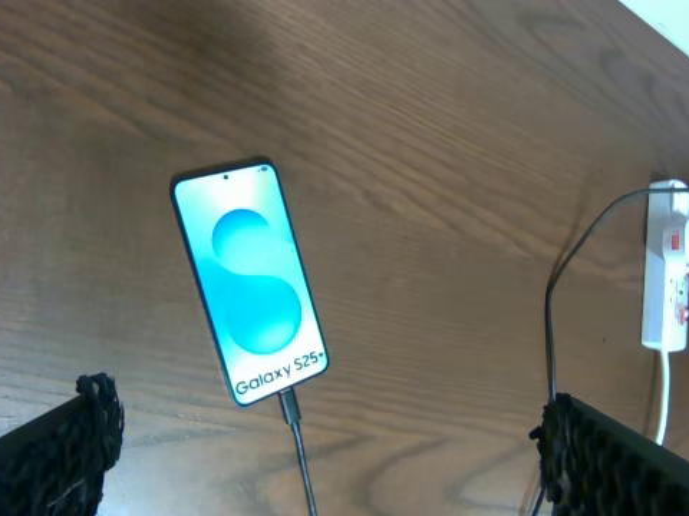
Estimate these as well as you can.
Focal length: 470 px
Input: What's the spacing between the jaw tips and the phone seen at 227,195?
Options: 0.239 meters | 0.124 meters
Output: 0.239 meters
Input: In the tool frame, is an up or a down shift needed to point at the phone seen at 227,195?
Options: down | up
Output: down
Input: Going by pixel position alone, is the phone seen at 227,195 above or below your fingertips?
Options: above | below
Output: above
